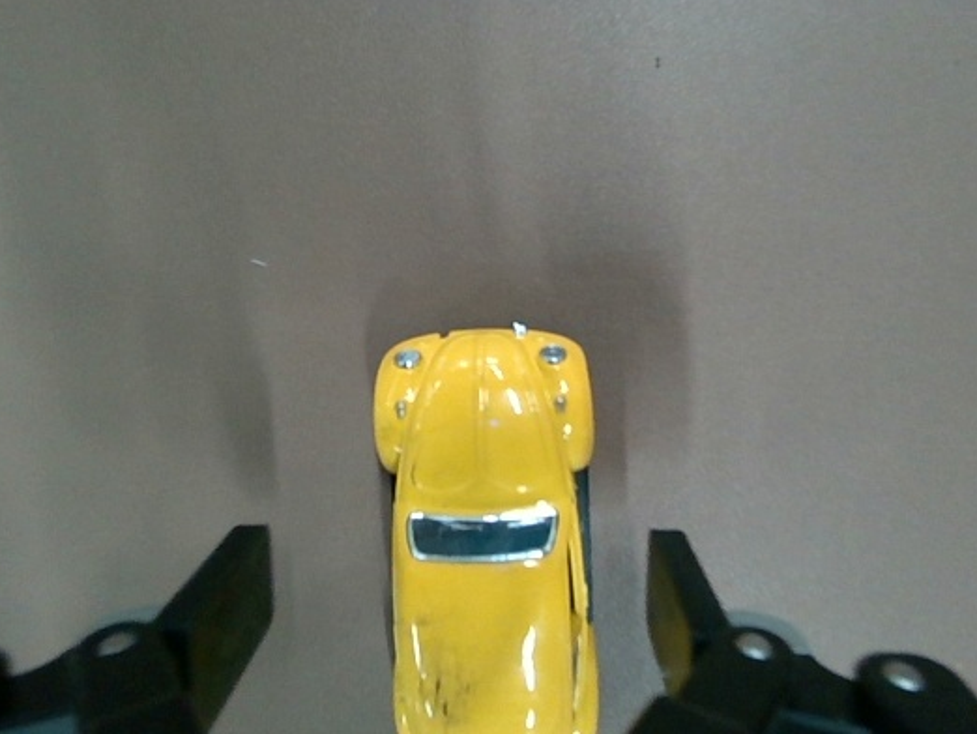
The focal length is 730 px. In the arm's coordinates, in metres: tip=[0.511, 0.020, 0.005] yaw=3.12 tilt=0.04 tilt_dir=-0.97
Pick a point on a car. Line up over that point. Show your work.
Car: at (483, 528)
Spot straight below the gripper: (465, 551)
Gap right in the picture ≈ 0.006 m
Gap up in the picture ≈ 0.016 m
Picture right, in the arm's axes = (cos(yaw), sin(yaw)) = (cos(3.12), sin(3.12)) = (-1.000, 0.022)
Picture up, in the arm's axes = (-sin(yaw), cos(yaw)) = (-0.022, -1.000)
Move = gap right × picture right + gap up × picture up = 0.006 × (-1.000, 0.022) + 0.016 × (-0.022, -1.000) = (-0.006, -0.016) m
Goal = tip + move = (0.511, 0.020) + (-0.006, -0.016) = (0.505, 0.004) m
Distance to move = √((-0.006)² + (-0.016)²) = 0.017 m
Already lined up (within 0.02 m)? 0.017 < 0.02, so yes
